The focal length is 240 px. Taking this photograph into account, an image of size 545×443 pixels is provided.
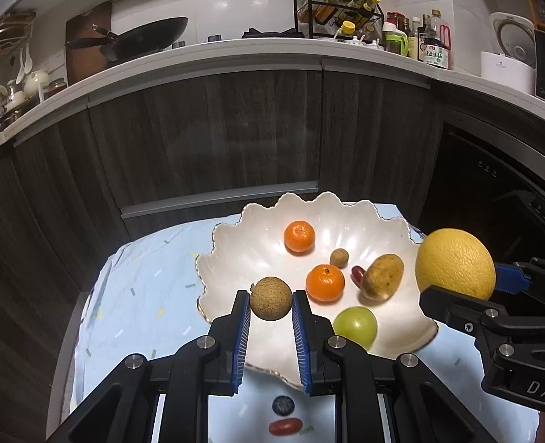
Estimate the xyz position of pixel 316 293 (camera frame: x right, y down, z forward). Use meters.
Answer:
(0.051, 0.083, 0.266)

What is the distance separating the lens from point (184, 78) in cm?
44.7

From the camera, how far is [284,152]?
1.972ft

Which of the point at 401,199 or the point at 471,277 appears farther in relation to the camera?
the point at 401,199

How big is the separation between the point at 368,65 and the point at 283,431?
28.09 inches

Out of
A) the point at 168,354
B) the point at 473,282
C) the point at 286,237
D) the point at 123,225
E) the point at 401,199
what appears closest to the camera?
the point at 473,282

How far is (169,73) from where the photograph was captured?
0.43 meters

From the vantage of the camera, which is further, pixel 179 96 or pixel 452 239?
pixel 179 96

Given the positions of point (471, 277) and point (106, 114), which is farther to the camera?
point (106, 114)

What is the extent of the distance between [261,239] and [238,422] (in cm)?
24.1

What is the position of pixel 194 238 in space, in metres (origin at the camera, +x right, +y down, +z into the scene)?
(-0.133, 0.027, 0.391)

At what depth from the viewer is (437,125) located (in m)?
0.57

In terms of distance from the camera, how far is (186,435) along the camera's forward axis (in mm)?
36

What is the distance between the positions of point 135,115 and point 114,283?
1.305ft

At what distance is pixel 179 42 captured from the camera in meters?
0.47

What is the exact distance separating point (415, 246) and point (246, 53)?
487 mm

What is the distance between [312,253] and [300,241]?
3.1cm

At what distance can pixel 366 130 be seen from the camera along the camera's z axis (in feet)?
1.94

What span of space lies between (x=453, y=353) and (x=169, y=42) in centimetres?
103.9

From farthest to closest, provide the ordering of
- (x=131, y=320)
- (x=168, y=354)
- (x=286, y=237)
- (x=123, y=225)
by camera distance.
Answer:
(x=123, y=225) → (x=286, y=237) → (x=131, y=320) → (x=168, y=354)

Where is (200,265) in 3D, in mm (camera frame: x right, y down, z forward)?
(-80, 47, 253)

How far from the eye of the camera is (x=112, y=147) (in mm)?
496

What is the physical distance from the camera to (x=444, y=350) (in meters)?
0.20
